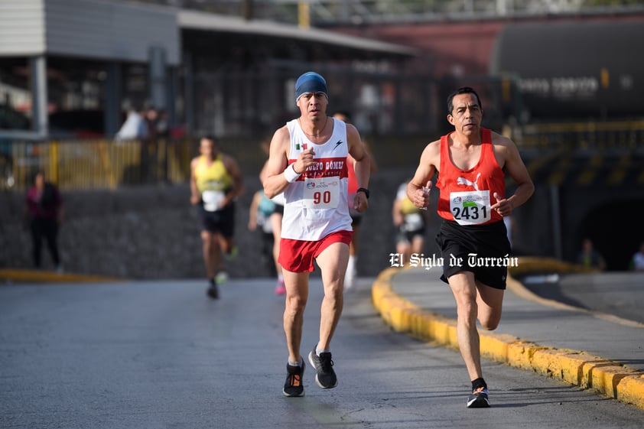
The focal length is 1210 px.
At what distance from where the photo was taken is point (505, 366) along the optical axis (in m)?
8.76

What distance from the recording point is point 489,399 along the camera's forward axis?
24.1ft

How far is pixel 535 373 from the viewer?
27.4 feet

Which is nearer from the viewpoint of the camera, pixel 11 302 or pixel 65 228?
pixel 11 302

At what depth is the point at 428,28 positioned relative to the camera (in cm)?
6028

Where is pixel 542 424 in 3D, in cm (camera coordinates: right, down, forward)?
(119, 113, 653)

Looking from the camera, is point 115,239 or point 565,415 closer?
point 565,415

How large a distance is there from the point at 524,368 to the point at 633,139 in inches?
1183

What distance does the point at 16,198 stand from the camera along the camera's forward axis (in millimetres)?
23281

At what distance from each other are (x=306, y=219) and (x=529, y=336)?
100 inches

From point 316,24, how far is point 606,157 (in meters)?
28.7

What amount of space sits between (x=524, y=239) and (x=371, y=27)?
2739 cm

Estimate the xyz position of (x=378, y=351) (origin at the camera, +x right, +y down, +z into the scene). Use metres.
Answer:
(0.48, 1.14, 10.12)

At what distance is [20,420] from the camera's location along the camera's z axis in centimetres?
705

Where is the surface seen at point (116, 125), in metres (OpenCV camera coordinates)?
(-5.31, -2.30, 31.33)

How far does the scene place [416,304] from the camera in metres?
12.1

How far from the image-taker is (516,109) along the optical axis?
134 feet

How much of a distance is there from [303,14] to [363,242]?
32.1 meters

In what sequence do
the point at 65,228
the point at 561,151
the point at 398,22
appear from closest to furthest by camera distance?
the point at 65,228
the point at 561,151
the point at 398,22

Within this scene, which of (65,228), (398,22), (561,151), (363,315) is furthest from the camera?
(398,22)

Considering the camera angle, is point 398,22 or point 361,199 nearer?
point 361,199

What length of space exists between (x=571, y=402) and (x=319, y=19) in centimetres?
5664

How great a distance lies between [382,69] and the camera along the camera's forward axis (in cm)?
5406
